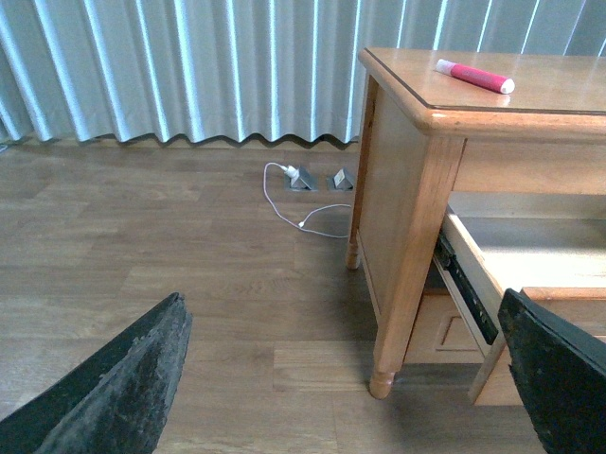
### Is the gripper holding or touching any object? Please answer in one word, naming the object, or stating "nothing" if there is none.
Nothing

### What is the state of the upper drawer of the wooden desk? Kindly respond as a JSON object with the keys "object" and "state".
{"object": "upper drawer", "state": "open"}

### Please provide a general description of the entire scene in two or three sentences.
The photograph shows a room with a wood-look floor and a pale, pleated curtain along the back. A wooden desk stands on the right with a pink, white-ended cylindrical item on its top, and a white cable and small grey objects lie on the floor near the curtain. Two dark gripper fingers are visible at the lower left and lower right edges.

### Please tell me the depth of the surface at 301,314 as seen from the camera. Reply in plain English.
The estimated depth of the surface at 301,314 from the camera is 32.9 inches.

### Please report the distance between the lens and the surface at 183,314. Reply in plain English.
The picture puts the surface at 183,314 at a depth of 3.8 inches.

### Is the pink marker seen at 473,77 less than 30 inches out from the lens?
Yes.

